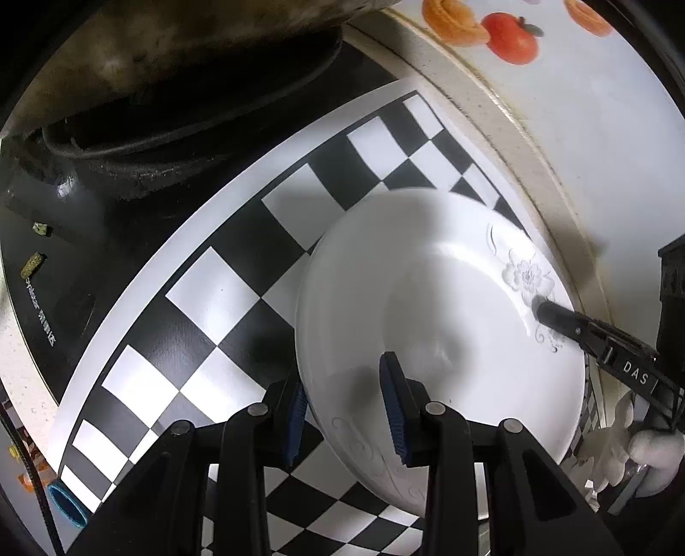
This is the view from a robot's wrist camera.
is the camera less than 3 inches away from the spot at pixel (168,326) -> No
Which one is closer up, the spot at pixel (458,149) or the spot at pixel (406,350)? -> spot at pixel (406,350)
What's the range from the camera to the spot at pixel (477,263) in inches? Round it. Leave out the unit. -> 6
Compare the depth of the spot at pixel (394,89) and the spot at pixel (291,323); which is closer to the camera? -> spot at pixel (291,323)
